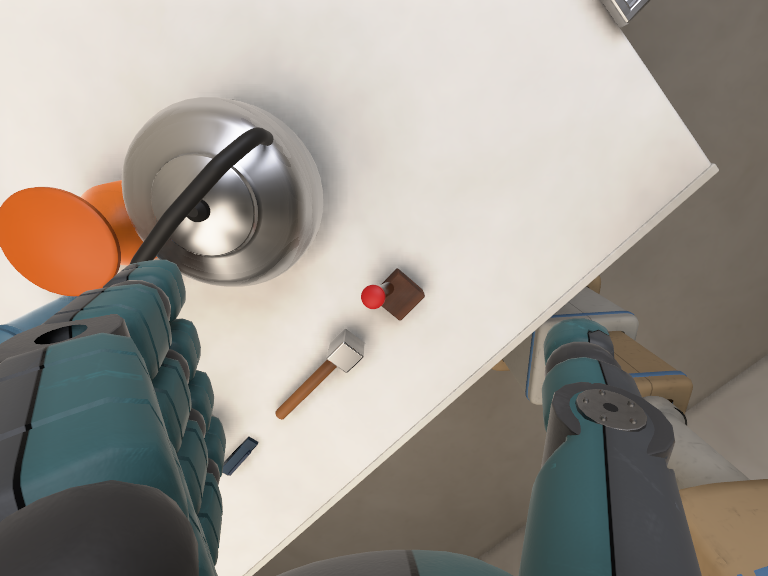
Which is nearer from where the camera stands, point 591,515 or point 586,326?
point 591,515

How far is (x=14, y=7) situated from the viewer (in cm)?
42.3

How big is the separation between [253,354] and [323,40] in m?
0.488

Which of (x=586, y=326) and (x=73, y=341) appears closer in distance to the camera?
(x=73, y=341)

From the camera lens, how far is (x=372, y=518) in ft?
6.804

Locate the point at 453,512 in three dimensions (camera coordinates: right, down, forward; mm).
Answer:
(416, 1342, 2089)

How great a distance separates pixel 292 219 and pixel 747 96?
1884mm

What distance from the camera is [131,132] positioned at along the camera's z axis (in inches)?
18.80

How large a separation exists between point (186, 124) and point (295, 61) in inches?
7.78

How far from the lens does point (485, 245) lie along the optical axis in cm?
56.0

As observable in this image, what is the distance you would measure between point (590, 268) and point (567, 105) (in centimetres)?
25.7

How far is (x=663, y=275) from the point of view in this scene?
158.8 cm

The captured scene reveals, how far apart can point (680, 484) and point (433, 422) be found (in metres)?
1.336

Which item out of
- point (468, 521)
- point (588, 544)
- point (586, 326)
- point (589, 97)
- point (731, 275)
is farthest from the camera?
point (468, 521)

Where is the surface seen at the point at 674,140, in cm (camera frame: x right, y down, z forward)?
(42.9, -21.8, 51.5)

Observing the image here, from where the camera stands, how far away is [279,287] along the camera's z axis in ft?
1.866

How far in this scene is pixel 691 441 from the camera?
0.599 meters

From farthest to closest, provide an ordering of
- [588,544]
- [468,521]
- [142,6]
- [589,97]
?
1. [468,521]
2. [589,97]
3. [142,6]
4. [588,544]

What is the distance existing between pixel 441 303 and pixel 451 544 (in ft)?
7.465

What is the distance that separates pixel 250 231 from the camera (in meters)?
0.359

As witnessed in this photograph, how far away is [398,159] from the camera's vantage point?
0.507m

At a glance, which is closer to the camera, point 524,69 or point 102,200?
point 102,200

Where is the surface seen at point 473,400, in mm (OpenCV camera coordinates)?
(459, 578, 1793)
